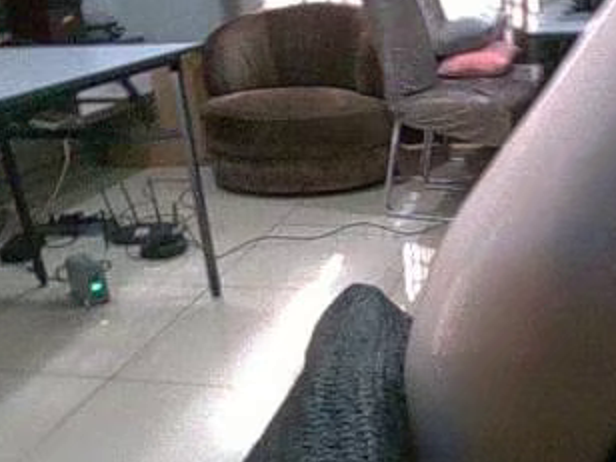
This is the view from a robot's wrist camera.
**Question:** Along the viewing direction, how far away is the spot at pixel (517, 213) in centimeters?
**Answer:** 6.4cm

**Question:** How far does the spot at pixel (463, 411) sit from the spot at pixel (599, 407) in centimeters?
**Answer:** 1.2cm

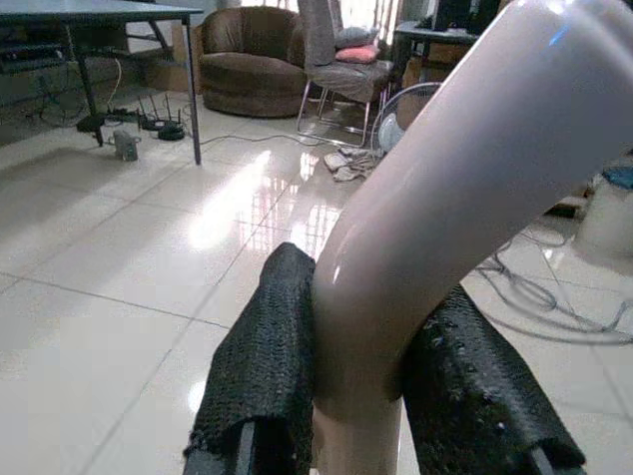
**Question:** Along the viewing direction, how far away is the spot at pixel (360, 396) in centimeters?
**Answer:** 7.7cm

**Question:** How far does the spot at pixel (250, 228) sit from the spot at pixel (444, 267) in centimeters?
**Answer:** 132.9cm

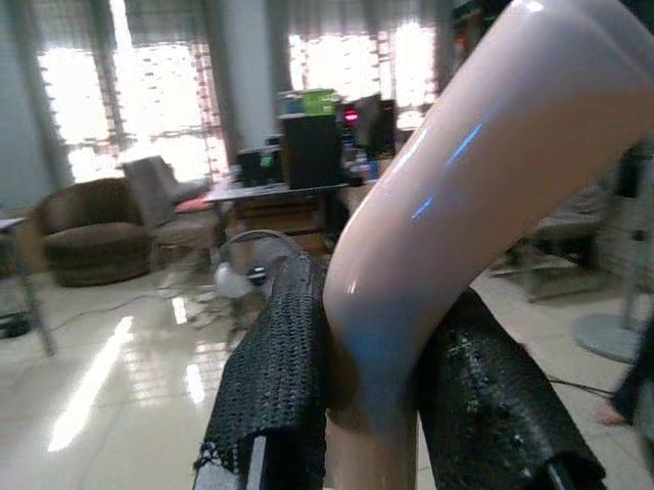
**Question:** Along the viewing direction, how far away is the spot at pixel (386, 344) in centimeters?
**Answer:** 7.0cm

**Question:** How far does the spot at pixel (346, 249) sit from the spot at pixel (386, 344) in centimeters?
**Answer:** 1.7cm

